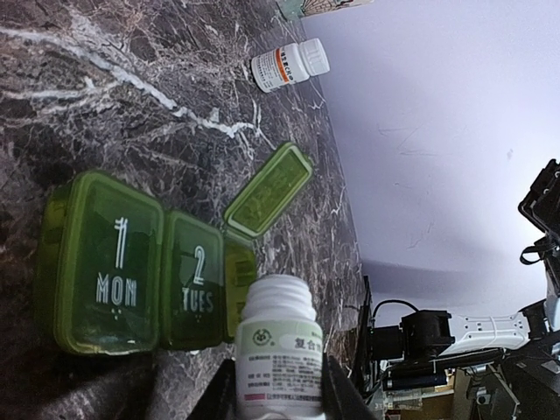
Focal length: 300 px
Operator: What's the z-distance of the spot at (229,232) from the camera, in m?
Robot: 0.11m
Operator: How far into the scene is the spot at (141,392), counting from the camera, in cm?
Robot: 8cm
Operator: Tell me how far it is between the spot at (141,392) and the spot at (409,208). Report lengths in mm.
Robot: 652mm
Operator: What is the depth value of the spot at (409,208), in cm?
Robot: 63cm
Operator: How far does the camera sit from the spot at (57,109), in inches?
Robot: 3in
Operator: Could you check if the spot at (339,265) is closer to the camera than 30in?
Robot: yes
